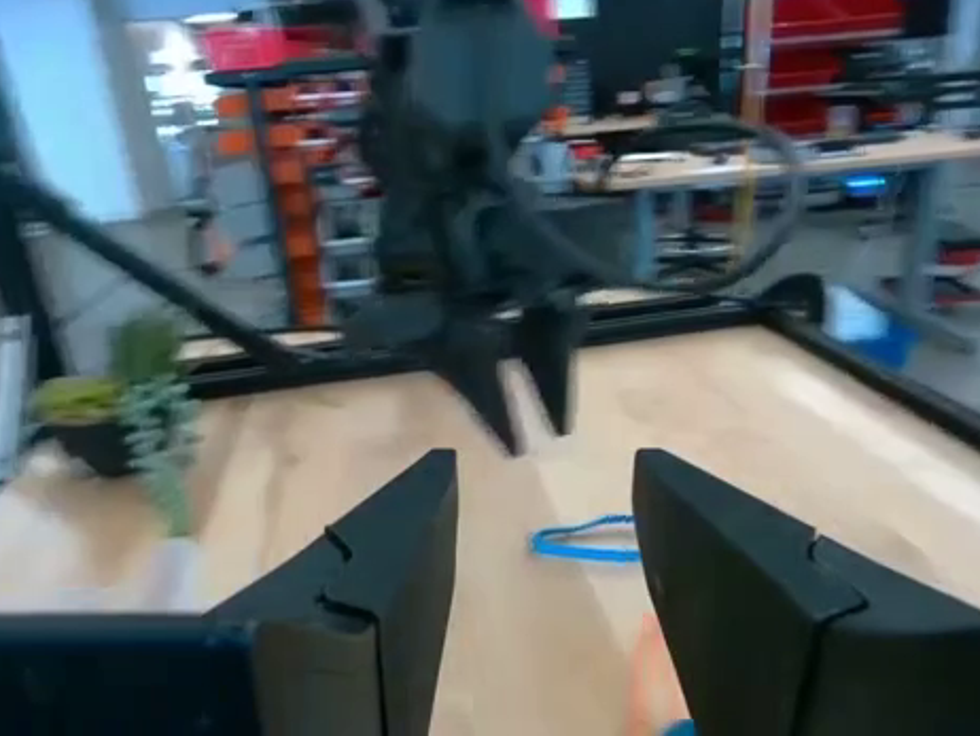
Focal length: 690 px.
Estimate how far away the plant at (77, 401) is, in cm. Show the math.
Real size ≈ 5.9 cm
Opposite edges: (35, 401), (117, 401)
Size in the image = 117 - 35 = 82 px
Depth = focal length · real size / size in the image = 690 · 5.9 / 82 = 49.6 cm
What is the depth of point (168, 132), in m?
4.72
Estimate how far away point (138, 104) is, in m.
4.60
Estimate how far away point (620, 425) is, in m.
0.55
